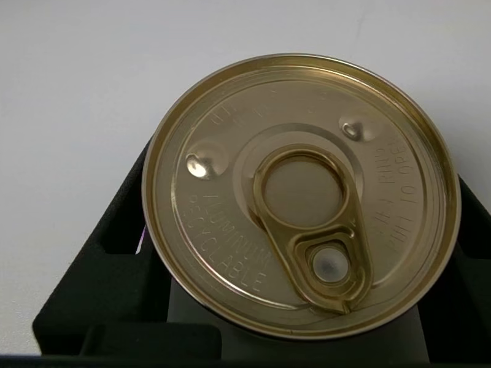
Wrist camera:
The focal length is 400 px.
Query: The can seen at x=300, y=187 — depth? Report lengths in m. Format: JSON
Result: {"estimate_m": 0.092}
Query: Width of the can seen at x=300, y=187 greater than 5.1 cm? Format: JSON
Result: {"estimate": true}
